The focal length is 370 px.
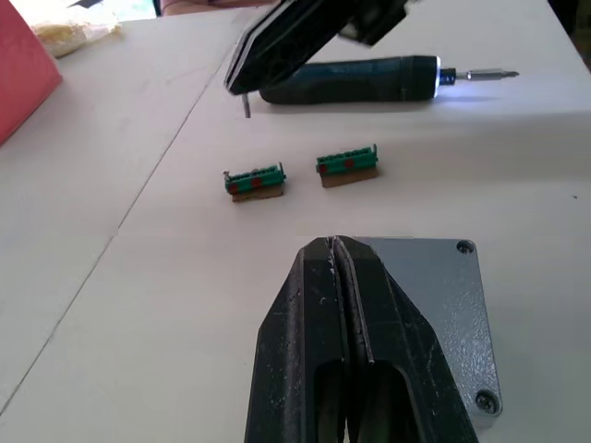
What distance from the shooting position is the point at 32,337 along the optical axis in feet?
0.810

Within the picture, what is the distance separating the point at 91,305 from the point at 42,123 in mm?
317

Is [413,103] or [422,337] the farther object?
[413,103]

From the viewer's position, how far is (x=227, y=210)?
290 millimetres

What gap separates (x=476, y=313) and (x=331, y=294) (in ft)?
0.324

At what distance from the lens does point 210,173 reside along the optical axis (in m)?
0.325

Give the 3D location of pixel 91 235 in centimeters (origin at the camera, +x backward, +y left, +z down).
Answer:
(-30.2, 16.9, 1.4)

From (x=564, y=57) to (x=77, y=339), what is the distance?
0.485 metres

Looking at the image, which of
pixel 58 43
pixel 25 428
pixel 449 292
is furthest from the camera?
pixel 58 43

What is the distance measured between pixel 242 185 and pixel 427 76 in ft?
0.609

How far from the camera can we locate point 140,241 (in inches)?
11.27

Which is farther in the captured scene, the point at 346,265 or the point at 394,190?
the point at 394,190

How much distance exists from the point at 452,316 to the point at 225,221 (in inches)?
7.36

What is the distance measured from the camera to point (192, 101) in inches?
16.44

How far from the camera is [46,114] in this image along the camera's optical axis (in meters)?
0.462

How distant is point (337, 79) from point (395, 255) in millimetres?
219

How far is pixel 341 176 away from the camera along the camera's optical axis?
28.5 cm

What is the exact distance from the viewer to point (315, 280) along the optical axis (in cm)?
7.1

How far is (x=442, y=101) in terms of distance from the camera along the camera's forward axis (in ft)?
1.097

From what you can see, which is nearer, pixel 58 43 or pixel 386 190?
pixel 386 190

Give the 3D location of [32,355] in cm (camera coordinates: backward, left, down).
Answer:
(-23.7, 17.3, 9.0)

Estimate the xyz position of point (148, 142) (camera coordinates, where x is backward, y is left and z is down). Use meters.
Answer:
(-0.377, 0.152, -0.080)

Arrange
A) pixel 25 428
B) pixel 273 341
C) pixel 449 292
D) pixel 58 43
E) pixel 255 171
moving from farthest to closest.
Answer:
pixel 58 43 > pixel 255 171 > pixel 25 428 > pixel 449 292 > pixel 273 341
